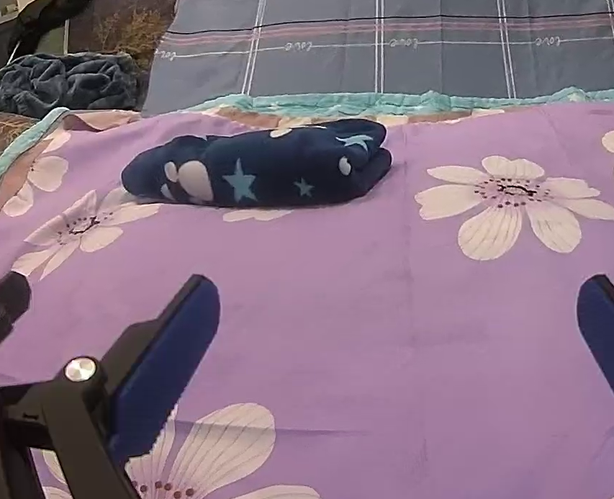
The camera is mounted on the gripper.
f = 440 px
If I drew a straight line from the spot at pixel (x=388, y=135) to the spot at pixel (x=156, y=186), how long would it be (centimeters)?
approximately 41.6 cm
Could you work out the distance between the spot at pixel (x=578, y=117) and the spot at pixel (x=240, y=304) (centimeters)?
approximately 62.1 cm
Say the depth of the spot at pixel (x=156, y=186). (Unit: centimeters)
approximately 64.7 cm
How far is the spot at pixel (x=578, y=117) from me, looking through this camera (centimeters)?
approximately 62.3 cm
The spot at pixel (x=394, y=208) is how far from the camera (centimeters)?
approximately 48.0 cm
Now determine: the spot at pixel (x=388, y=135) or the spot at pixel (x=494, y=219), which is farther from the camera?
the spot at pixel (x=388, y=135)
What's the depth of the spot at pixel (x=240, y=304) in this frame (centimeters)?
approximately 41.2 cm
